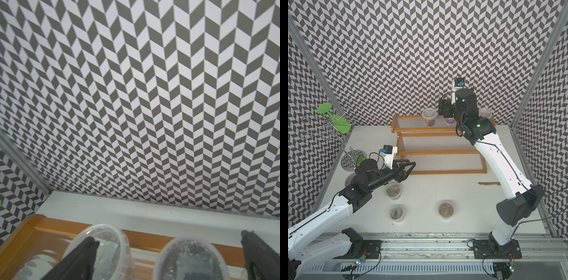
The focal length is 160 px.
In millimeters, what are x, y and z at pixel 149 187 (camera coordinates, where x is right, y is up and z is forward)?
(38, -155, 561)

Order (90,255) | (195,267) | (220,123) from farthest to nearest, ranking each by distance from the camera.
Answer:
(220,123), (195,267), (90,255)

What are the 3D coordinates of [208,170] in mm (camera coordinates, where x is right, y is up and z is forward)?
(196, -81, 437)

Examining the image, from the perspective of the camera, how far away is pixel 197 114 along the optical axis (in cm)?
35.3

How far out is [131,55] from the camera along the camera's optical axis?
0.326 meters

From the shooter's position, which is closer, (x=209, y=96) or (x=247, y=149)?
(x=209, y=96)

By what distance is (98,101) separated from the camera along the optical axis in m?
0.418

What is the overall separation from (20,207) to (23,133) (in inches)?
11.77

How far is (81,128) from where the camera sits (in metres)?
0.494

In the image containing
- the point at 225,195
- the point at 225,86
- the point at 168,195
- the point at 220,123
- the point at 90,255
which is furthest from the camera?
the point at 168,195

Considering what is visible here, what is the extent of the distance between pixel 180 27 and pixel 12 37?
1.162 feet

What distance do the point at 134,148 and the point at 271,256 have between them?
42.1cm

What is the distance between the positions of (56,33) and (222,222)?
617mm

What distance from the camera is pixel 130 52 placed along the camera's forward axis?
12.75 inches

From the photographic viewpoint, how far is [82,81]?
39.6cm

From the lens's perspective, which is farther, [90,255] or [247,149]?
[247,149]

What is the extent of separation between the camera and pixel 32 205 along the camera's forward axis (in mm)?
726

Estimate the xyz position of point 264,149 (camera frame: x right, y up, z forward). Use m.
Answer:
(0.289, -0.021, 0.347)

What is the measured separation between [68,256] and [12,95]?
1.795 feet

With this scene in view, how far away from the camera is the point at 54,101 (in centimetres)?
46.0

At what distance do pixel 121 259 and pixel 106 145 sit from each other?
369mm

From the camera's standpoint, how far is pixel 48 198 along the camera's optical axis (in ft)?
2.352
